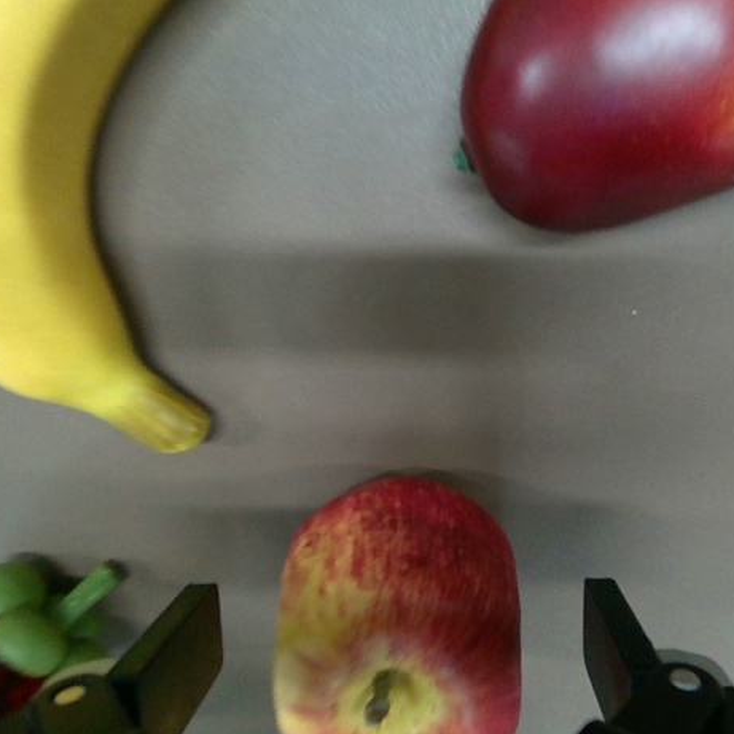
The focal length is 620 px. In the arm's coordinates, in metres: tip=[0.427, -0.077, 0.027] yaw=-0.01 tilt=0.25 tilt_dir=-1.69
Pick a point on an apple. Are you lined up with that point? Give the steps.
Apple: at (397, 626)
Where the gripper would land: (405, 595)
Gap right in the picture ≈ 0.001 m
Gap up in the picture ≈ 0.009 m (measured parallel to the ground, though from here the point appears below the landing spot)
Picture right, in the arm's axes = (cos(yaw), sin(yaw)) = (cos(-0.01), sin(-0.01)) = (1.000, -0.010)
Picture up, in the arm's axes = (-sin(yaw), cos(yaw)) = (0.010, 1.000)
Move = gap right × picture right + gap up × picture up = 0.001 × (1.000, -0.010) + 0.009 × (0.010, 1.000) = (0.001, 0.009) m
Target = tip + move = (0.427, -0.077) + (0.001, 0.009) = (0.428, -0.068) m
Distance to move = √(0.001² + 0.009²) = 0.009 m
Lined up (within 0.02 m)? 0.009 < 0.02, so yes
